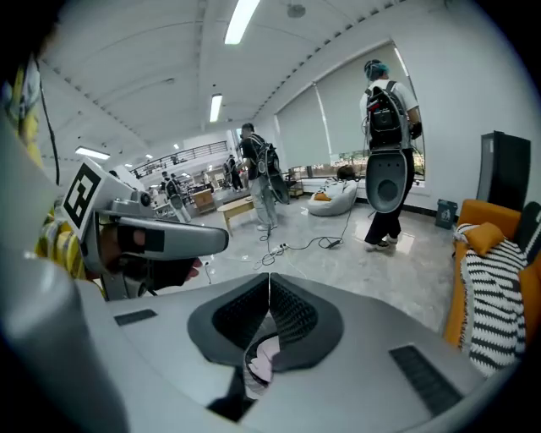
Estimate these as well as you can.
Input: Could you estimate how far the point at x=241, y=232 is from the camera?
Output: 6.8 feet.
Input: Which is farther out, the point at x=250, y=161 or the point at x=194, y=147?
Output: The point at x=194, y=147.
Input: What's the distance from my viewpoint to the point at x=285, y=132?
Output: 10.8 feet.
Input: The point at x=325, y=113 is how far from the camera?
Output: 6.8 feet.
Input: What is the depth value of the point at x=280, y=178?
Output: 5.5 feet.
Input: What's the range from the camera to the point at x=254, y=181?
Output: 5.6 feet.
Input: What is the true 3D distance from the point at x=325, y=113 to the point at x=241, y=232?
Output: 9.1 feet.
